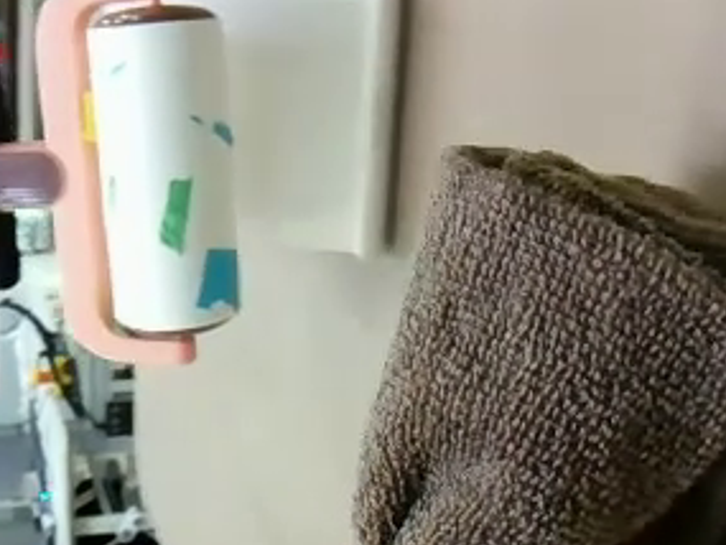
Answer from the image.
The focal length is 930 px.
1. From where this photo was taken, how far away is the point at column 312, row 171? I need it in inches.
approx. 13.2 inches
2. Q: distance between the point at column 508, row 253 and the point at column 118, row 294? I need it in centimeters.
approx. 19.1 centimeters
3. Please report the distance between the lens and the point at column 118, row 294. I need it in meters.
approx. 0.289 meters
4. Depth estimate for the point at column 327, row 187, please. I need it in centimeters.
approx. 33.5 centimeters
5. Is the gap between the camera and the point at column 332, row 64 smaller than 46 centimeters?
yes
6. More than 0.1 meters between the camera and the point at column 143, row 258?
yes
